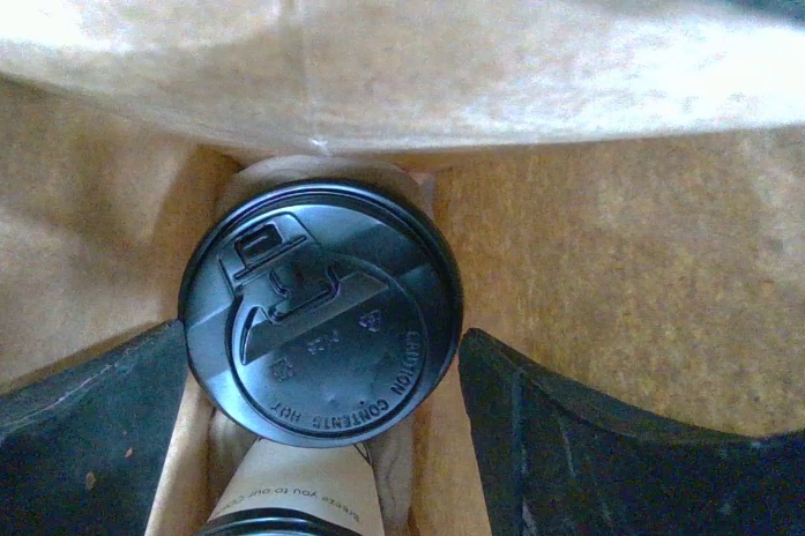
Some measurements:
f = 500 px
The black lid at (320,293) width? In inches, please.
Looks like 3.2 in.

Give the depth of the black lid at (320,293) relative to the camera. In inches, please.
About 5.6 in.

